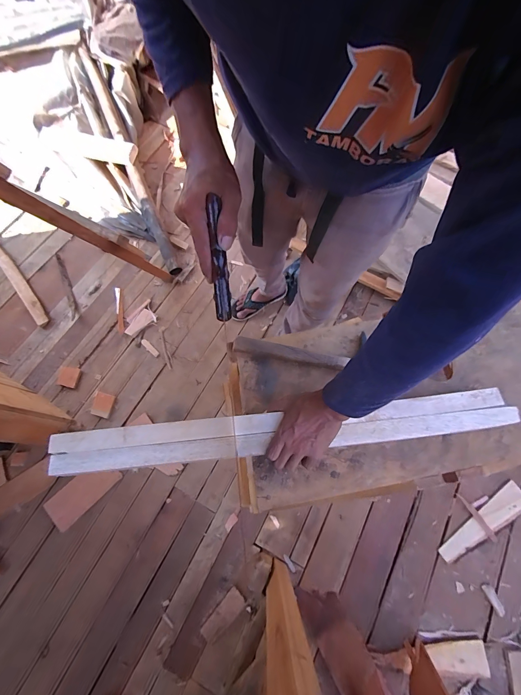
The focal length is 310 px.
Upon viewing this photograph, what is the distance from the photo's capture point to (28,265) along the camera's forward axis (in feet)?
4.463

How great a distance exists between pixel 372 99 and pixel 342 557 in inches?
46.19

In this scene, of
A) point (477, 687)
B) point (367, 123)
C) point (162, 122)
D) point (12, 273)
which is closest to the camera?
point (367, 123)

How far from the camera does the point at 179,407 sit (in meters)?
1.145

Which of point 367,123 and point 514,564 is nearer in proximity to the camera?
point 367,123

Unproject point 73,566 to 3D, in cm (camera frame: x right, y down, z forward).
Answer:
(-59.5, 69.7, 98.8)

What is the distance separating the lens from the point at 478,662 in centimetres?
89.7

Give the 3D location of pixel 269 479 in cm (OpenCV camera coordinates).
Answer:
(1.5, 21.4, 50.3)

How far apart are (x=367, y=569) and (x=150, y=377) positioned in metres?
0.993

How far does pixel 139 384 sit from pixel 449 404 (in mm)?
1031

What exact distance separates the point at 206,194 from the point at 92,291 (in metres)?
1.201

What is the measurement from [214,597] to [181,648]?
158mm

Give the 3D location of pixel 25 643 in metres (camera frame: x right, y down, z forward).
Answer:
(-0.707, 0.892, 0.936)

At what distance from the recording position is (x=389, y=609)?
0.959 metres

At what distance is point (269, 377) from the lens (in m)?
0.570

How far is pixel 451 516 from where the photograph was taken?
1046 millimetres

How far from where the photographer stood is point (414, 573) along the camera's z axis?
3.245 ft

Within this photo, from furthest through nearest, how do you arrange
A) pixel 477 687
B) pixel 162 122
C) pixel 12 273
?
pixel 162 122
pixel 12 273
pixel 477 687

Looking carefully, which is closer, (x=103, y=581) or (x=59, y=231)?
(x=103, y=581)

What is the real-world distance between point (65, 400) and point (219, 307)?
106.2cm

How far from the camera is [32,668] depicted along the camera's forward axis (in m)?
0.913

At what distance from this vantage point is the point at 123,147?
1.457 meters

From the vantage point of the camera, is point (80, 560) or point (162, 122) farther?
point (162, 122)
